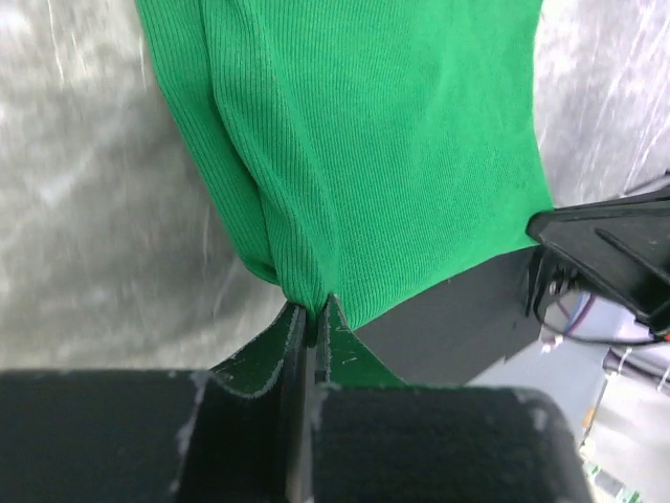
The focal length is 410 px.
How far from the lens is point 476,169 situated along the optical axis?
0.230m

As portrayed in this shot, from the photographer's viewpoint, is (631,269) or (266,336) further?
(631,269)

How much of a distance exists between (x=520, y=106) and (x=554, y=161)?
0.350 feet

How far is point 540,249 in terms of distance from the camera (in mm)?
354

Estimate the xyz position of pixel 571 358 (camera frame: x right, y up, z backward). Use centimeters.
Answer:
(31.7, -13.9, -54.1)

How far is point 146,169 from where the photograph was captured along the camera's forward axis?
0.463 ft

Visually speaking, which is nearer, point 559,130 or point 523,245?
point 523,245

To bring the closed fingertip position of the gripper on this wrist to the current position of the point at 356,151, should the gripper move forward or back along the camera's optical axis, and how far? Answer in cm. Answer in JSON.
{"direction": "forward", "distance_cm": 3.4}

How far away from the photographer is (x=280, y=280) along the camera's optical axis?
0.469ft

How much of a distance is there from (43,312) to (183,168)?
68 millimetres

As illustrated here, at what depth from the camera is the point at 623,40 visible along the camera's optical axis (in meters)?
0.340

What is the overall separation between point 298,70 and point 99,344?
5.10 inches

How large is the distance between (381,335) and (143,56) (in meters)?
0.192

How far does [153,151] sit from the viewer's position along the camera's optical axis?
141 millimetres

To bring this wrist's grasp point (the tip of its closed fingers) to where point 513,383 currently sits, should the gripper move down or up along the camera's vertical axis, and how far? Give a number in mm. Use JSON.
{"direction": "down", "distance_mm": 118}

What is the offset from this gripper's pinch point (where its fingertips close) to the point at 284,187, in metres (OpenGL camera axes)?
(-0.012, 0.042, -0.001)

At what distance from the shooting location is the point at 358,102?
7.10 inches

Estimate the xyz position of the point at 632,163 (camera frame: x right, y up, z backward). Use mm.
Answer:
(335, 101, -453)

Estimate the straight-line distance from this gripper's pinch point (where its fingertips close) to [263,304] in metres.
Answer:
0.051

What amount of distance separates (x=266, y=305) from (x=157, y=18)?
12.1 centimetres

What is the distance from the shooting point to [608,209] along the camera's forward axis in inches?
8.60

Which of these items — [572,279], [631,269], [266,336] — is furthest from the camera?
[572,279]

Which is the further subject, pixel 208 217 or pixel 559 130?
pixel 559 130

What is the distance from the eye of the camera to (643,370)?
624 millimetres

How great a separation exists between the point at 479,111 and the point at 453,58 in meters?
0.035

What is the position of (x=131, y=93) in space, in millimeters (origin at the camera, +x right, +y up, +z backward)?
(-65, 52, -131)

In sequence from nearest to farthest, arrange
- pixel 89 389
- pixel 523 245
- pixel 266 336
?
pixel 89 389 → pixel 266 336 → pixel 523 245
